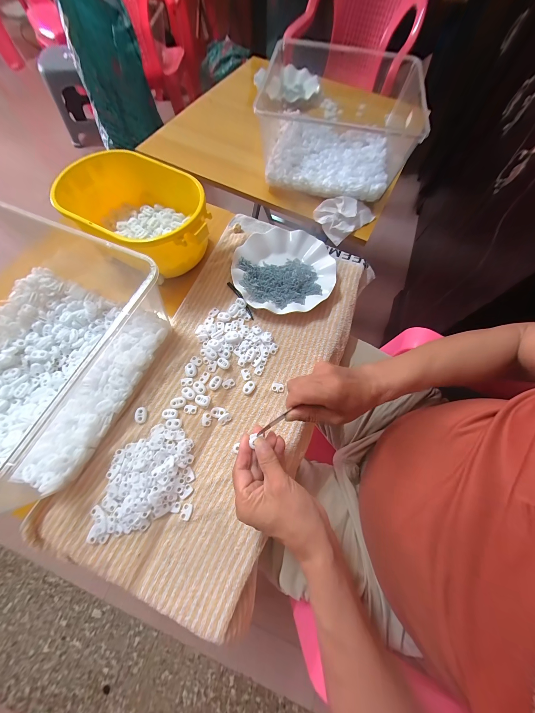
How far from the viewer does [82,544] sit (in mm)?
287

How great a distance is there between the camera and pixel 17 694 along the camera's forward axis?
22.81 inches

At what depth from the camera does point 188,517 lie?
0.985ft

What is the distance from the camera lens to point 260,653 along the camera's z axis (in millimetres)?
620

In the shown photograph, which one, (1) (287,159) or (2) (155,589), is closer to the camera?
(2) (155,589)

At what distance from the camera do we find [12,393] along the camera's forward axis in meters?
0.33

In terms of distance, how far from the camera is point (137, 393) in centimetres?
35.2

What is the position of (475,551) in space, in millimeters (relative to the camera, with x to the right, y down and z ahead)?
(175, 165, 201)

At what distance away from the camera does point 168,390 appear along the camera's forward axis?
35.9 centimetres

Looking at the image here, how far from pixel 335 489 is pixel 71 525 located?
372 millimetres

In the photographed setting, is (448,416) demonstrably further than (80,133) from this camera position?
No

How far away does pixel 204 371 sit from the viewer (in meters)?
0.37

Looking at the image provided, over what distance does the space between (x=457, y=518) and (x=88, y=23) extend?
155.1 centimetres

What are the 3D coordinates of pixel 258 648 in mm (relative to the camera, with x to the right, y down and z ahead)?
(-24, 766, 623)

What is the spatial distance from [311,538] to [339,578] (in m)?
0.05

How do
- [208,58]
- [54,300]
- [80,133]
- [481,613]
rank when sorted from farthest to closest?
[80,133] > [208,58] > [54,300] > [481,613]

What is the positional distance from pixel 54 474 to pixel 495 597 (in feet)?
1.42

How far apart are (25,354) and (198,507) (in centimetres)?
33.8

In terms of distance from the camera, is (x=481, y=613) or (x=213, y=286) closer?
(x=481, y=613)

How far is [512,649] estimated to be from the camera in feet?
0.53

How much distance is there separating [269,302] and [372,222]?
32.0cm

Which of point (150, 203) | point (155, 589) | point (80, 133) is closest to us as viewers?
point (155, 589)

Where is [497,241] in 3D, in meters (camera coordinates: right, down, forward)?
(0.441, -0.221, 0.457)
